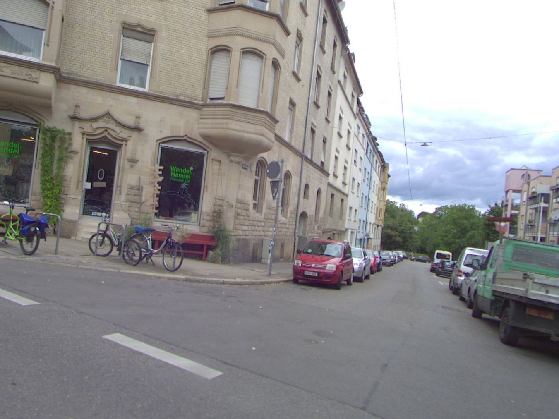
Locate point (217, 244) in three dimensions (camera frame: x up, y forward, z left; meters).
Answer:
(-1.21, 14.63, 2.25)

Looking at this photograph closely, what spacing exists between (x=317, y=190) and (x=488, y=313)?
17.5 metres

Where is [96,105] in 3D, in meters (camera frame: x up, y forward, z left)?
(3.40, 13.21, 6.17)

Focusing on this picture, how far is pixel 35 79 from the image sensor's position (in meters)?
11.6

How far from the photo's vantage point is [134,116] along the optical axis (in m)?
13.7

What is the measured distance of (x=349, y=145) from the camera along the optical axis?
127 feet

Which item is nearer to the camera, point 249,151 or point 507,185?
point 249,151

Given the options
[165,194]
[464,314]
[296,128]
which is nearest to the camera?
[464,314]

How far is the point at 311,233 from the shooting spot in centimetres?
2714

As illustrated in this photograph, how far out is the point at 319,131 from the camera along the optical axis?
2656 centimetres

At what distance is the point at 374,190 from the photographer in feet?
212

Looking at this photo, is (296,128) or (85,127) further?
(296,128)

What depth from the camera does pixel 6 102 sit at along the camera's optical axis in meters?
12.1

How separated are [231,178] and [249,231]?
2632mm

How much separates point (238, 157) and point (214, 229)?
8.95 ft

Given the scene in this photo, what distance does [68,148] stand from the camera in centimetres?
1279

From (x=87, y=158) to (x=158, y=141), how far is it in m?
2.51

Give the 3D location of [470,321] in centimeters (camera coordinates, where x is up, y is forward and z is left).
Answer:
(-271, 1091, -477)

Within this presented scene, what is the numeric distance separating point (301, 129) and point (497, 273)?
1438 cm

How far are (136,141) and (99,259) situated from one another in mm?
5363

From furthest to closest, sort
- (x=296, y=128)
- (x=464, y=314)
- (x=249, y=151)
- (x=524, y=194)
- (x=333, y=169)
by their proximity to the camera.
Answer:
(x=524, y=194) → (x=333, y=169) → (x=296, y=128) → (x=249, y=151) → (x=464, y=314)

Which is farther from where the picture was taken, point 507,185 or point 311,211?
point 507,185

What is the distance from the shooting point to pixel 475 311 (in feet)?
38.8
